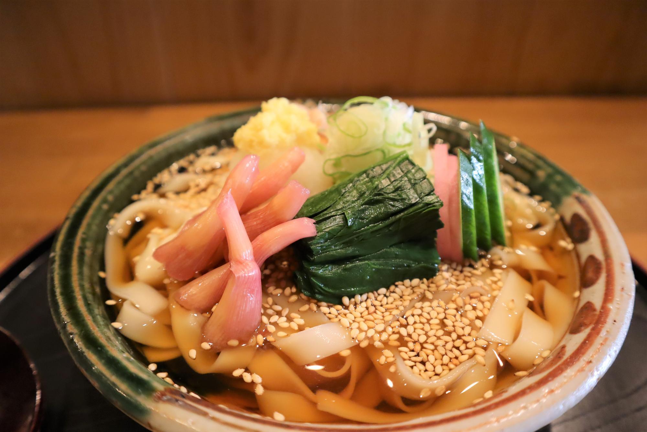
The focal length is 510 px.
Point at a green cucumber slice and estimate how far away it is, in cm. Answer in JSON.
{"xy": [492, 186], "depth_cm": 20.4}
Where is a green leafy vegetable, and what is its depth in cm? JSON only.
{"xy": [370, 231], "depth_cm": 18.6}
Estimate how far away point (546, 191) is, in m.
0.235
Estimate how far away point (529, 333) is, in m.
0.179
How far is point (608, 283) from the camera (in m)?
0.179
